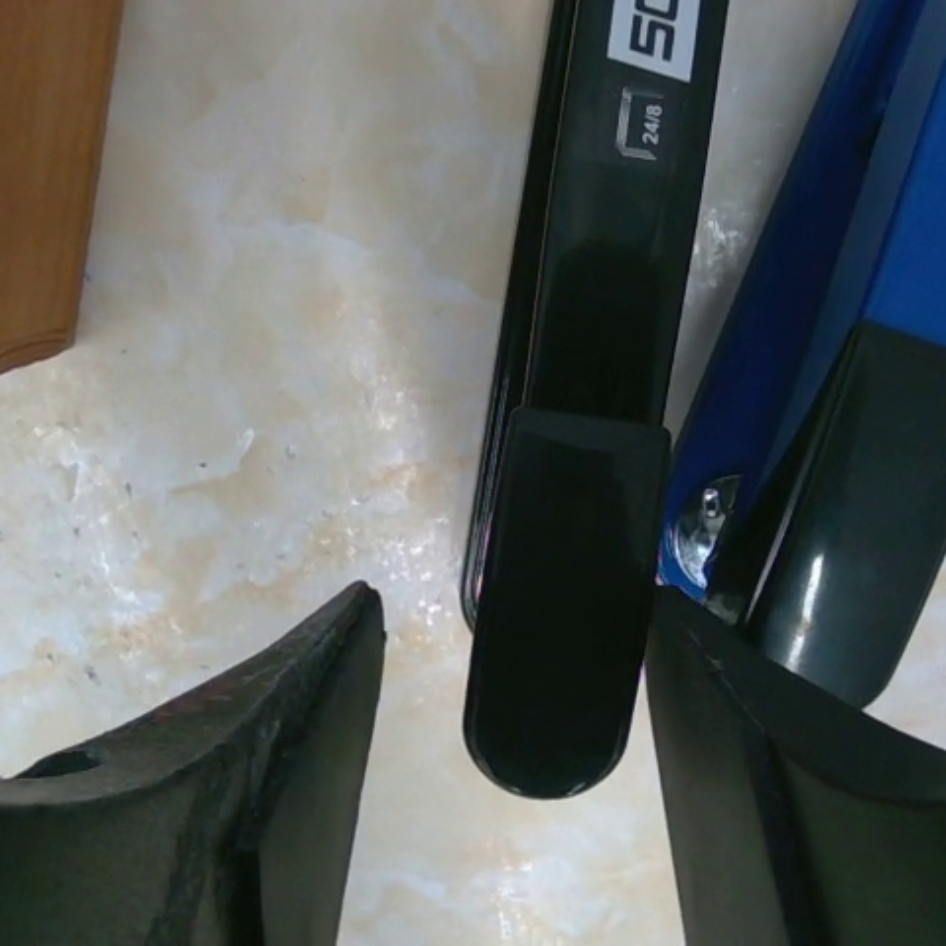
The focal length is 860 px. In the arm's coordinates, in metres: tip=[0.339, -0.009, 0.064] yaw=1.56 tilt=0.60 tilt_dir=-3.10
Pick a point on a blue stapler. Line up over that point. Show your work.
Blue stapler: pixel (830, 444)
Spot straight below the gripper: (516, 596)
Error right in the picture ≈ 0.049 m
Error up in the picture ≈ 0.031 m
Picture right, in the arm's axes = (cos(yaw), sin(yaw)) = (cos(1.56), sin(1.56)) = (0.011, 1.000)
Picture up, in the arm's axes = (-sin(yaw), cos(yaw)) = (-1.000, 0.011)
Move = error right · picture right + error up · picture up = 0.049 · (0.011, 1.000) + 0.031 · (-1.000, 0.011) = (-0.030, 0.049) m
Target = tip + move = (0.339, -0.009) + (-0.030, 0.049) = (0.309, 0.040) m
Length of the move = √((-0.030)² + 0.049²) = 0.057 m
Lined up before moving (within 0.02 m)? 0.057 ≥ 0.02, so no
